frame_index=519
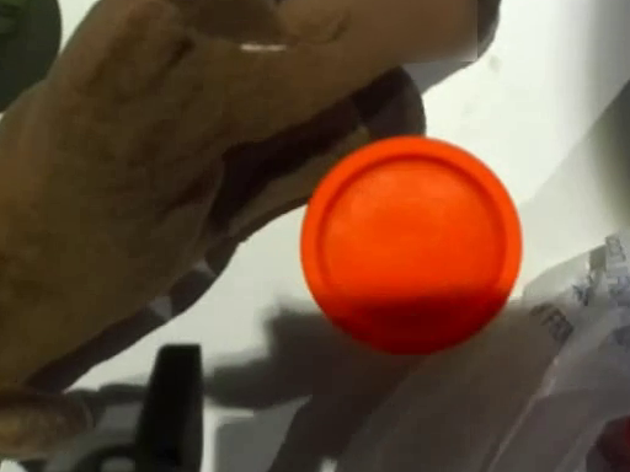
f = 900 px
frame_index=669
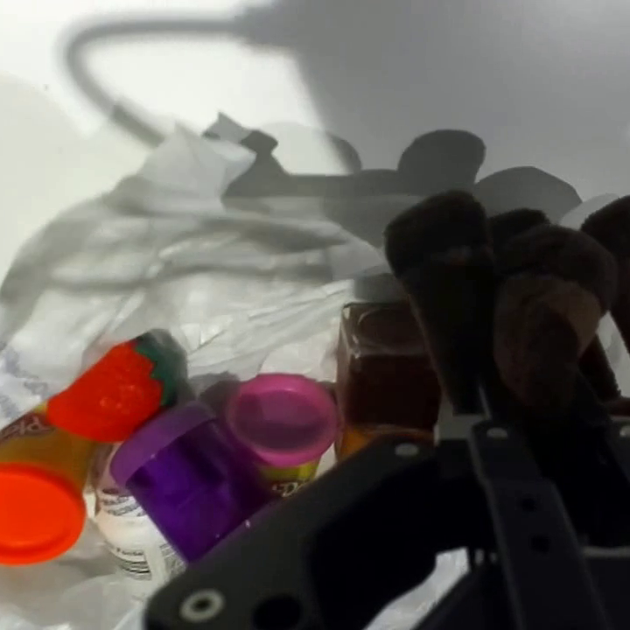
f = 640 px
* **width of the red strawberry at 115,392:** 31 mm
